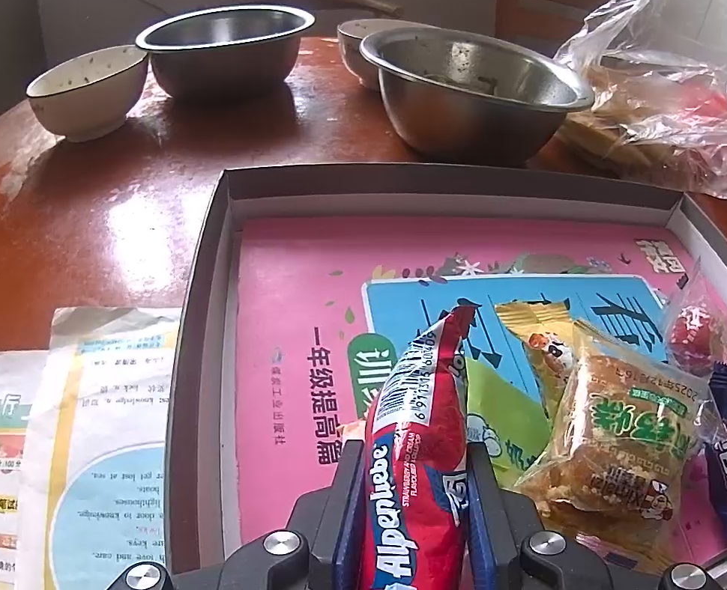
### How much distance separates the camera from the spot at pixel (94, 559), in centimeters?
12.6 centimeters

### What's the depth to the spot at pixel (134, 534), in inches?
5.3 inches

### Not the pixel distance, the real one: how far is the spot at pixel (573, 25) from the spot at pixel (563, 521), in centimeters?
123.7 centimeters

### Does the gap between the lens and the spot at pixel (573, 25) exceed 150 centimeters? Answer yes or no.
no

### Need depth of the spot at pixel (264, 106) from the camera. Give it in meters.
0.376 meters

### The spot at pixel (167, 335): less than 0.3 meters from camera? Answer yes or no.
yes

